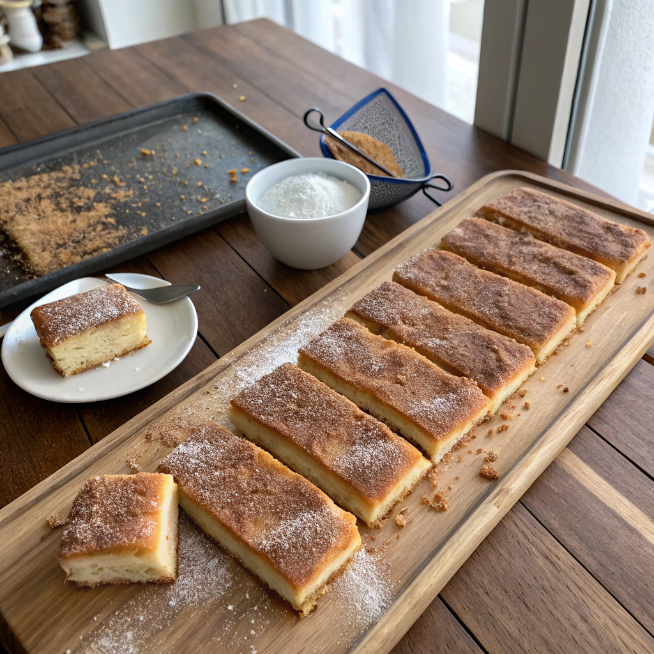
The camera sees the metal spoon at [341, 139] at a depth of 0.820 m.
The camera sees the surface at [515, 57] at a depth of 0.903 m.
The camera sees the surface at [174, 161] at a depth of 0.930 m.
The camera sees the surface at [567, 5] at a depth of 0.831 m.
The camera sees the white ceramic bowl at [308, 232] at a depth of 0.750 m.
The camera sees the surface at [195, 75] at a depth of 1.129 m.
